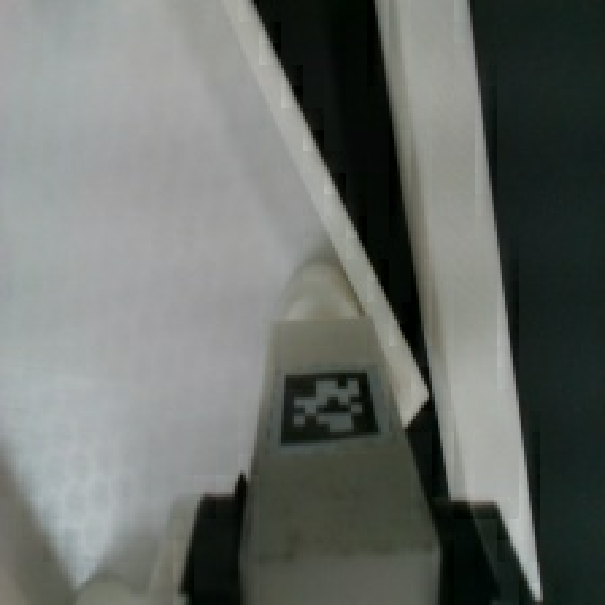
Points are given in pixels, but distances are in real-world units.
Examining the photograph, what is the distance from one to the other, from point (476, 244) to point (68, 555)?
0.164m

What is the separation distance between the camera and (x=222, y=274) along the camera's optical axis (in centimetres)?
15.6

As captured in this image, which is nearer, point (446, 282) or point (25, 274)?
point (446, 282)

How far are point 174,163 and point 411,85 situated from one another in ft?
0.270

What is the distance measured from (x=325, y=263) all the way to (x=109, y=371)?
0.084 meters

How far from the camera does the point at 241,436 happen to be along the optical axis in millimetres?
163

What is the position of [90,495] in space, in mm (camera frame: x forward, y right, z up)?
(166, -84, -43)

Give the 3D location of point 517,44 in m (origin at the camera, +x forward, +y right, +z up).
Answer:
(0.153, 0.075, 0.051)

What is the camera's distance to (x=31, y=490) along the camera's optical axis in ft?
0.544

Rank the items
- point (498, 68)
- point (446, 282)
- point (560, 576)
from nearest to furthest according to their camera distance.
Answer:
1. point (446, 282)
2. point (498, 68)
3. point (560, 576)

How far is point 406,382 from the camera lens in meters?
0.144

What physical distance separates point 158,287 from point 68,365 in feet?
0.125

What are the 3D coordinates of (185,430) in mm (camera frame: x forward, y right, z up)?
(163, -46, -29)

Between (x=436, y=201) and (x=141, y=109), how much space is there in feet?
0.330

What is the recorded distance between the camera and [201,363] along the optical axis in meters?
0.160

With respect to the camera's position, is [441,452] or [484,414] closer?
[484,414]

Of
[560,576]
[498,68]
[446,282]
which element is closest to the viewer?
[446,282]

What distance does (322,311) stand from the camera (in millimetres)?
146

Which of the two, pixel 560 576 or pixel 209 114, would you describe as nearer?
pixel 209 114

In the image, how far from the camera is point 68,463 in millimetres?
164

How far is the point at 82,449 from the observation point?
0.164 meters

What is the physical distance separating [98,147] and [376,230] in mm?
101

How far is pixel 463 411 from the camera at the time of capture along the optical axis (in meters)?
0.138
